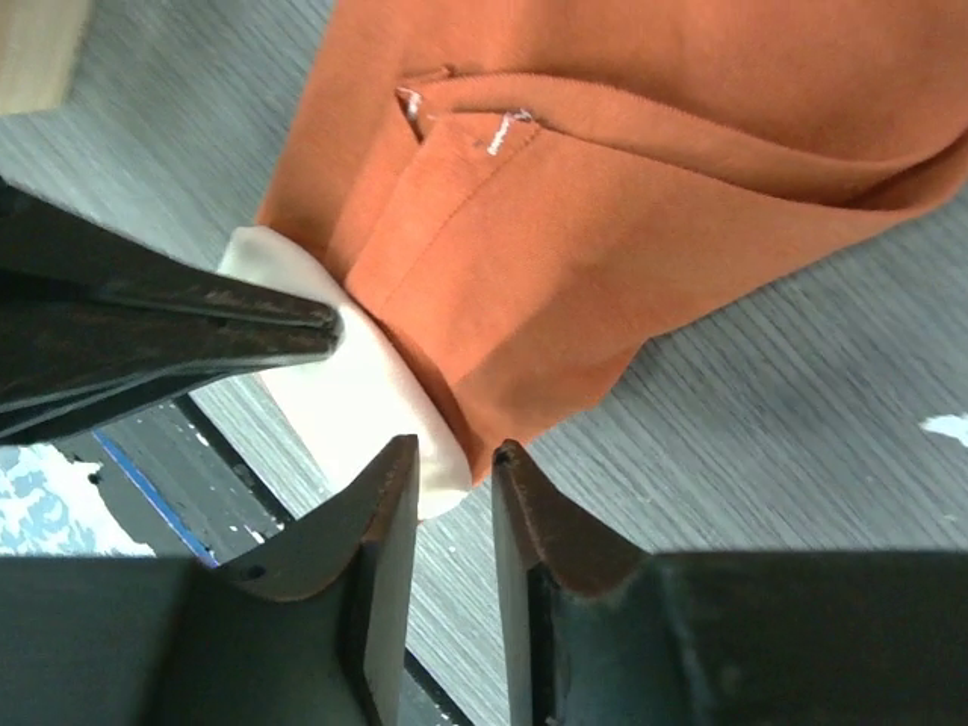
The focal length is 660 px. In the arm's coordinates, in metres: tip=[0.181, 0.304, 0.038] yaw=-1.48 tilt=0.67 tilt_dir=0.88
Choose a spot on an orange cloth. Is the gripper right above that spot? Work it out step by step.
Orange cloth: at (572, 165)
Where the gripper would land: (483, 420)
Gap right in the picture ≈ 0.020 m
Gap up in the picture ≈ 0.062 m
Picture right, in the arm's axes = (cos(yaw), sin(yaw)) = (cos(-1.48), sin(-1.48)) = (0.091, -0.996)
Picture up, in the arm's axes = (-sin(yaw), cos(yaw)) = (0.996, 0.091)
Move = gap right · picture right + gap up · picture up = 0.020 · (0.091, -0.996) + 0.062 · (0.996, 0.091) = (0.064, -0.014) m
New position = tip + move = (0.181, 0.304) + (0.064, -0.014) = (0.245, 0.290) m
Distance to move = √(0.064² + (-0.014)²) = 0.066 m
Lined up (within 0.02 m)? 0.066 ≥ 0.02, so no
